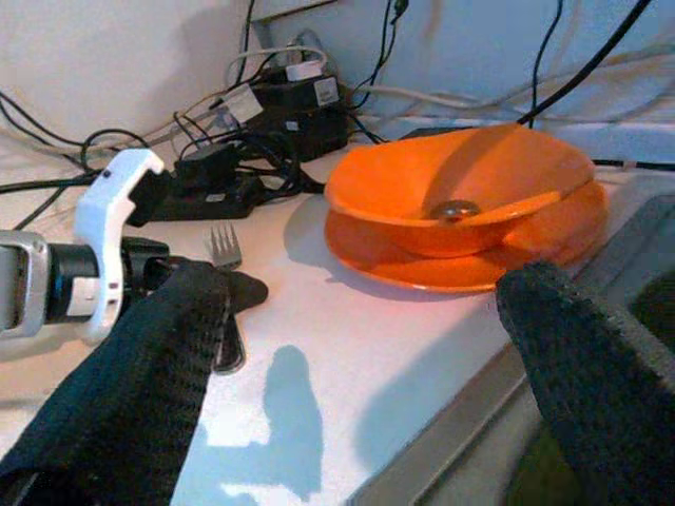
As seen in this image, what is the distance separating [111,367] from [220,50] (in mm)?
784

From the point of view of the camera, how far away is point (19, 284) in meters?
0.219

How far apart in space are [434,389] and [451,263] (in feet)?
0.367

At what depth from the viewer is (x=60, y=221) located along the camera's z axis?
576 mm

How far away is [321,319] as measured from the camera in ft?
0.948

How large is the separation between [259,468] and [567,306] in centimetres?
17.3

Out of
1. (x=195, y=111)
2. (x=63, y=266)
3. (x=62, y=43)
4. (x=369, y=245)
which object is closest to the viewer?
(x=63, y=266)

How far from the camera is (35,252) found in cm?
22.1

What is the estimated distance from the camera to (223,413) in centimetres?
23.4

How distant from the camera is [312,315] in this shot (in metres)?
0.295

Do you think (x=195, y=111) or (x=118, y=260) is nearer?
(x=118, y=260)

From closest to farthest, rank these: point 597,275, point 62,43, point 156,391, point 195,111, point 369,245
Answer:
point 156,391 → point 597,275 → point 369,245 → point 62,43 → point 195,111

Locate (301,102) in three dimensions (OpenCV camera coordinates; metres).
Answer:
(-0.053, -0.218, 0.595)

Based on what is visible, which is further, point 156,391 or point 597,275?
point 597,275

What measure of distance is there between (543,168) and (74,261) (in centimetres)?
32.4

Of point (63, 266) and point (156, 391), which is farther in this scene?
point (63, 266)

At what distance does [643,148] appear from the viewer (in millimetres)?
388

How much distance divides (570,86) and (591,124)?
8.7 centimetres

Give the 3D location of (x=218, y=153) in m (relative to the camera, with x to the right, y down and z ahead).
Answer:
(-0.137, -0.118, 0.480)

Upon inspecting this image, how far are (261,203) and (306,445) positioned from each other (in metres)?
0.347

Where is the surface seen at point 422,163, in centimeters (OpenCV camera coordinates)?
(7.9, -8.6, 39.3)

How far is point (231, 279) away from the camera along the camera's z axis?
1.088 ft

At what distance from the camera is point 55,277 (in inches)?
9.15
